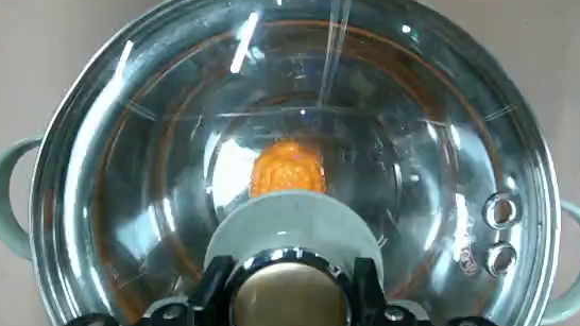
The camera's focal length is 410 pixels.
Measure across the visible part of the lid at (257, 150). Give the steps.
Actual span ≈ 22.2 cm
Edge pixels: (44, 141), (550, 163)
Apparent span = √((550 − 44)² + (163 − 141)²) = 506 px
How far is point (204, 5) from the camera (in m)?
0.179
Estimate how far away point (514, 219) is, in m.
0.192
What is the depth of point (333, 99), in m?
0.215
